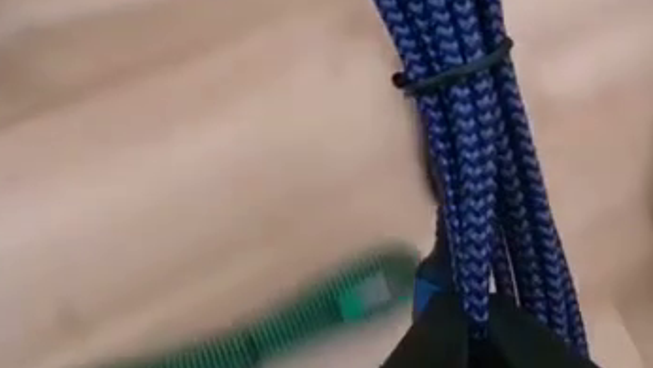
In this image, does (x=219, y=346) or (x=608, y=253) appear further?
(x=608, y=253)

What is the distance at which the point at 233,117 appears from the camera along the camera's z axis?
0.28 meters

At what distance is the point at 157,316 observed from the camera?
0.858ft

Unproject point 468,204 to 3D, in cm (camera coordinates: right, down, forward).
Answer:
(2.3, 0.3, 9.8)

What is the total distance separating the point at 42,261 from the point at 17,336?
0.03m

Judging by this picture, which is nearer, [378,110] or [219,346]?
[219,346]

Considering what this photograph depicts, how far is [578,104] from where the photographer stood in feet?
0.95

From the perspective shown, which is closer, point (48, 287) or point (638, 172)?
point (48, 287)

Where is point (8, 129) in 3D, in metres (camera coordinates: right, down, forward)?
(-0.126, -0.021, 0.267)

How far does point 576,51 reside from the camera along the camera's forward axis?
0.967ft

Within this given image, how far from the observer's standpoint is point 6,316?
0.26 m

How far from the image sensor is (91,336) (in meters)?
0.26

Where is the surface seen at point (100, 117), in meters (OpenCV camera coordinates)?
(-0.092, -0.027, 0.271)

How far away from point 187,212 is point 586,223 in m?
0.18

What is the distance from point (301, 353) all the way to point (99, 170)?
0.371 ft

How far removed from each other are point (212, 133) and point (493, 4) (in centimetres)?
19.0

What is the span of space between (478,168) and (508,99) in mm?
14

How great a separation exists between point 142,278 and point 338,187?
0.295 feet

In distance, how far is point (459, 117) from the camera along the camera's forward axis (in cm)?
9.7

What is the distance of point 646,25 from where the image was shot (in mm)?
300

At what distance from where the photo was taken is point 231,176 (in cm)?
27.2
